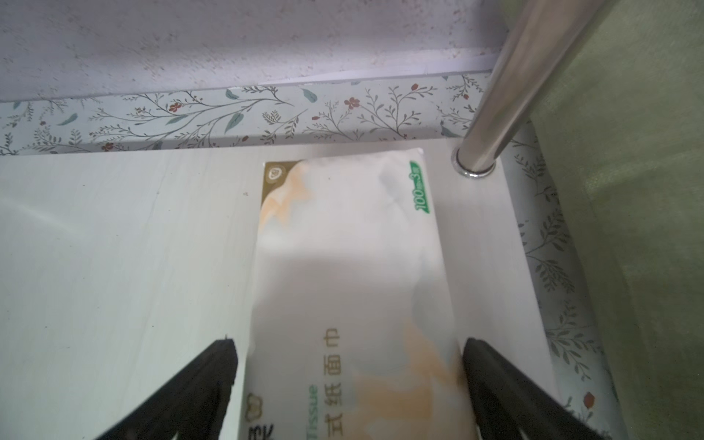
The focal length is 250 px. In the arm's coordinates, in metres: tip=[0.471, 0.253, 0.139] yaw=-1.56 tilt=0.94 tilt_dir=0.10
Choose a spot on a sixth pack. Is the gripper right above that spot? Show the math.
Sixth pack: at (351, 248)
Going straight down, the gripper lands at: (350, 357)
Gap right in the image ~ 0.000 m
Gap up in the image ~ 0.038 m
Image right, in the arm's axes = (cos(yaw), sin(yaw)) = (cos(-1.56), sin(-1.56)) = (0.011, -1.000)
Image up, in the arm's axes = (-sin(yaw), cos(yaw)) = (1.000, 0.011)
Move = gap right * image right + gap up * image up = 0.000 * (0.011, -1.000) + 0.038 * (1.000, 0.011) = (0.038, 0.000) m
Goal = tip + move = (0.471, 0.253) + (0.038, 0.000) = (0.509, 0.253) m
Length of the move = sqrt(0.038**2 + 0.000**2) = 0.038 m
Lined up (within 0.02 m)? 0.038 >= 0.02, so no
